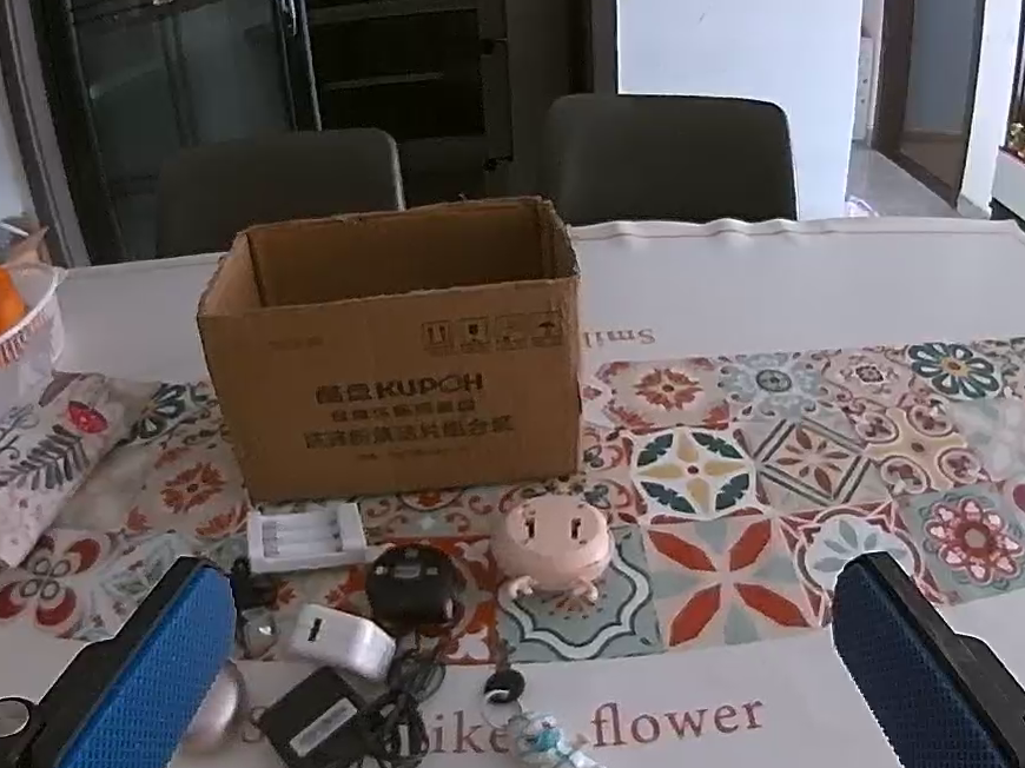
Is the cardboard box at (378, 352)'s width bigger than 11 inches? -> no
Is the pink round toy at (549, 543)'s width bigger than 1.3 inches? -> yes
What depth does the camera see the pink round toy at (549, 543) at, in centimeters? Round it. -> I'd estimate 40 centimeters.
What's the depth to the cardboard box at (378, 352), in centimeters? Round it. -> It's about 42 centimeters away.
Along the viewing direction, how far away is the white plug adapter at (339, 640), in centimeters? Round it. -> Roughly 33 centimeters from the viewpoint.
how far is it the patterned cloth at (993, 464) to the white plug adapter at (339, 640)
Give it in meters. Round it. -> approx 0.47 meters
